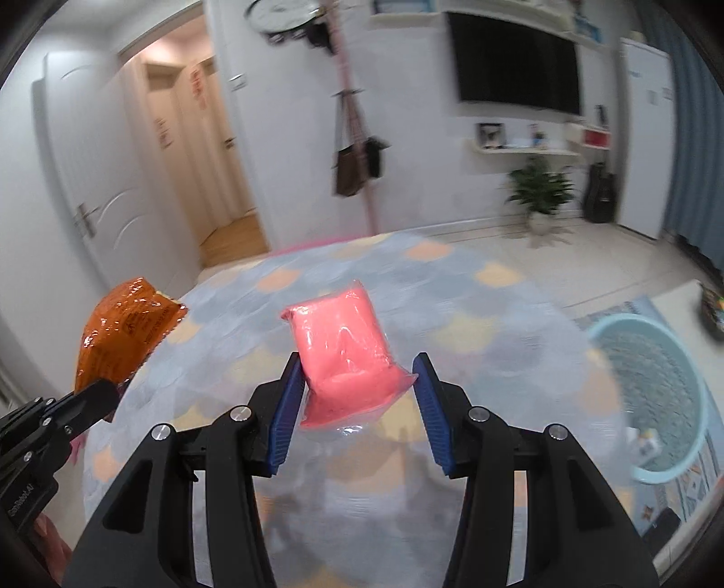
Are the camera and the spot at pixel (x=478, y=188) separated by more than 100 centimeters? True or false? True.
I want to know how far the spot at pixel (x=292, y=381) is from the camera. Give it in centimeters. 9.9 centimeters.
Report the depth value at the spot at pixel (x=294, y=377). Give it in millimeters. 102 millimeters.
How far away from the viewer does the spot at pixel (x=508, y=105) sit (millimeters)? 1293 millimeters.
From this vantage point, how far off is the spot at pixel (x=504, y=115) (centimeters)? 134.0 centimeters.
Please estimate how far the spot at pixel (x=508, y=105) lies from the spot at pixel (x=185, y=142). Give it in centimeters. 300.3 centimeters.
